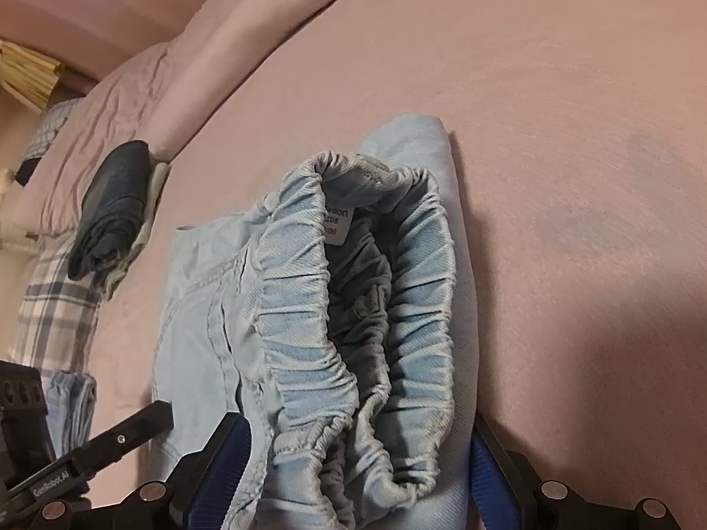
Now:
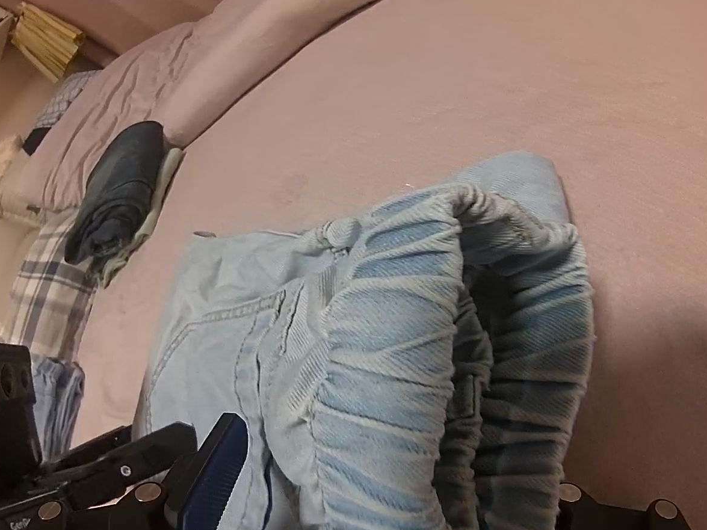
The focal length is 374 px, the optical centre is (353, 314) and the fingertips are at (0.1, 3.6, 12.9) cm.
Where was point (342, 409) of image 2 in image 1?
[273, 307]
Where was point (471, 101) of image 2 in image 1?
[393, 84]
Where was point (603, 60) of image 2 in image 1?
[499, 28]
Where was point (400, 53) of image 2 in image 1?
[345, 51]
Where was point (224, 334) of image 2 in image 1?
[200, 298]
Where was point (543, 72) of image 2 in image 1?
[449, 48]
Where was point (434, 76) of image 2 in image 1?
[369, 67]
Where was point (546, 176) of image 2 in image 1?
[429, 131]
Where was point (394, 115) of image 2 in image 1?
[337, 105]
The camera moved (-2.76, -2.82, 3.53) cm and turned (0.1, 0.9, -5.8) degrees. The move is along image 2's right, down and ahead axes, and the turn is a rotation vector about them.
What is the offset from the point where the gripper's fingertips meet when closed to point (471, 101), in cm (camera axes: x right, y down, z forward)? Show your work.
In image 1: (393, 84)
Lens distortion: too large to triangulate
Depth by eye ≈ 17.1 cm
Right of the camera ≈ 6.4 cm
Down from the camera ≈ -11.5 cm
From the fingertips = (right, down, depth) − fingertips = (6.4, -11.5, 17.1) − (0.1, 3.6, 12.9) = (6.3, -15.1, 4.2) cm
Between the fingers? no
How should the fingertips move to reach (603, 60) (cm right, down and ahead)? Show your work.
In image 1: (499, 28)
Lens distortion: too large to triangulate
Depth by eye ≈ 12.2 cm
Right of the camera ≈ 12.6 cm
Down from the camera ≈ -12.8 cm
From the fingertips = (right, down, depth) − fingertips = (12.6, -12.8, 12.2) − (0.1, 3.6, 12.9) = (12.5, -16.4, -0.7) cm
Between the fingers? no
